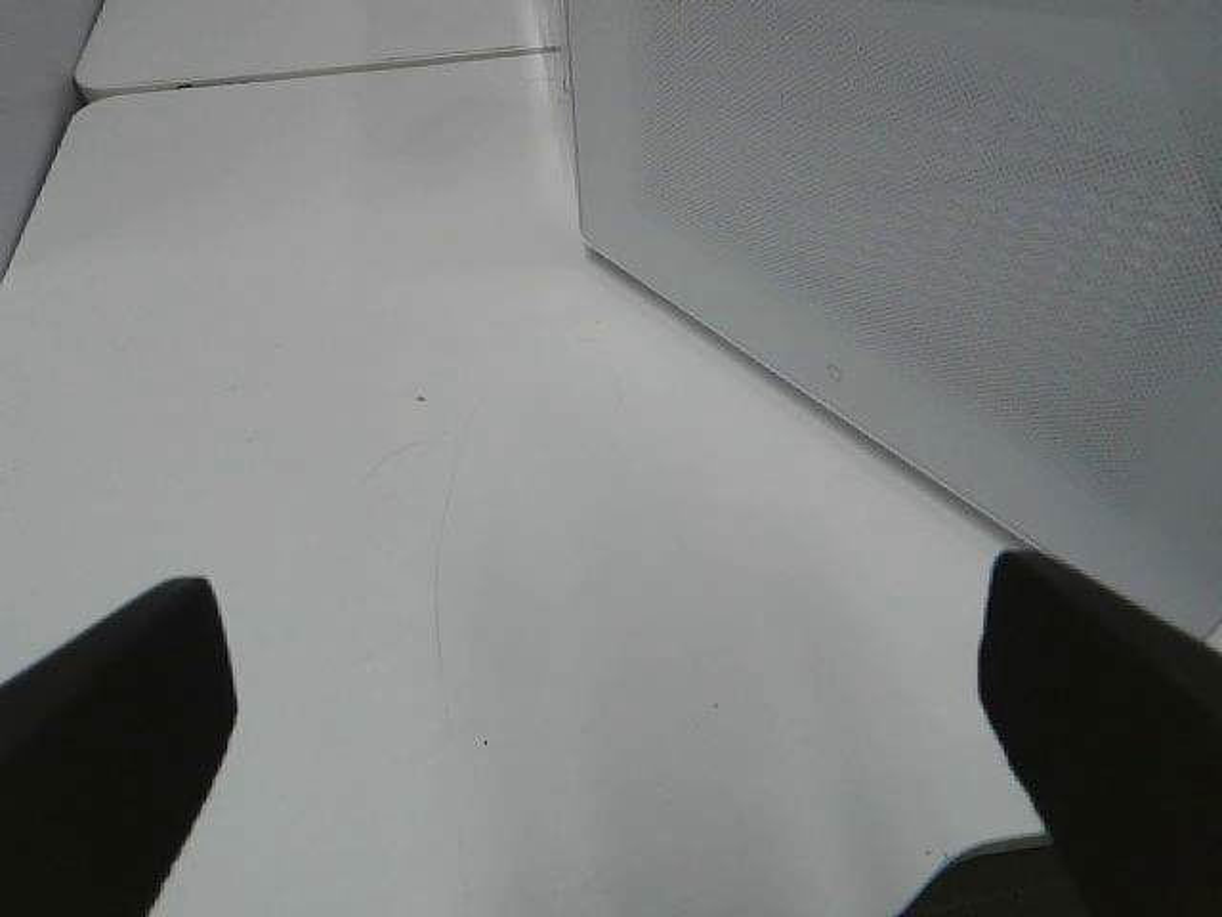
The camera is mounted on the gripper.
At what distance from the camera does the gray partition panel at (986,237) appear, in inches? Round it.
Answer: 12 inches.
